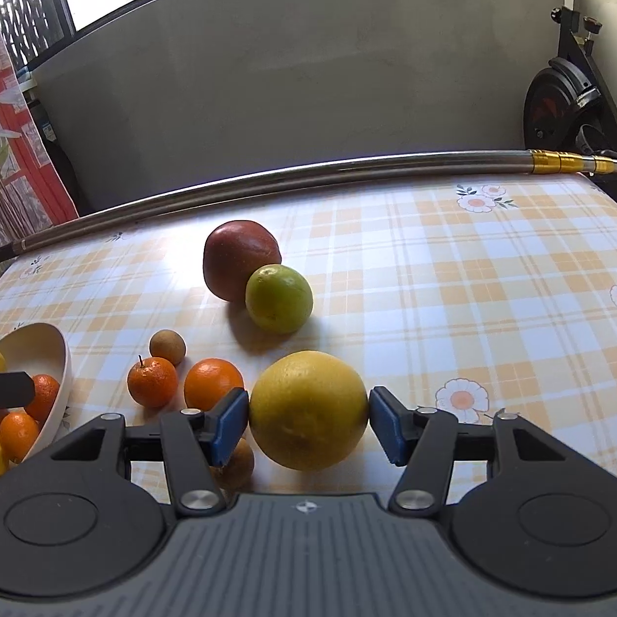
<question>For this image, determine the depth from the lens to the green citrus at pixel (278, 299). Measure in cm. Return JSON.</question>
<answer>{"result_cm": 23.4}</answer>
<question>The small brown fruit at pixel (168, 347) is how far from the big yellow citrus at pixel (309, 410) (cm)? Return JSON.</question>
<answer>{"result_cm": 15.9}</answer>
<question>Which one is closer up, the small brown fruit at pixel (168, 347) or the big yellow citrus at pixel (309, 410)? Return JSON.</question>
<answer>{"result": "big yellow citrus"}</answer>
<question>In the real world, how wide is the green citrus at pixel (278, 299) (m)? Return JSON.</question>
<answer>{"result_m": 0.045}</answer>
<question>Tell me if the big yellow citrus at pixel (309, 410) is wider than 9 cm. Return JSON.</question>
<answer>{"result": false}</answer>
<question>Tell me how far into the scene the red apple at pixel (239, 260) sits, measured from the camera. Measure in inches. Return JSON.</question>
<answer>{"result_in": 10.1}</answer>
